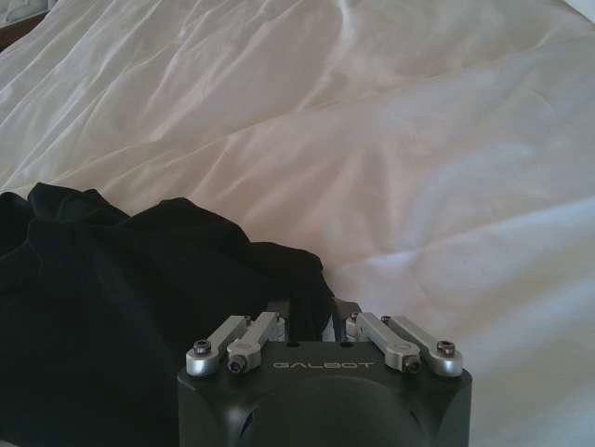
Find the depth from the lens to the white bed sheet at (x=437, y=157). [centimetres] 28.5 cm or so.
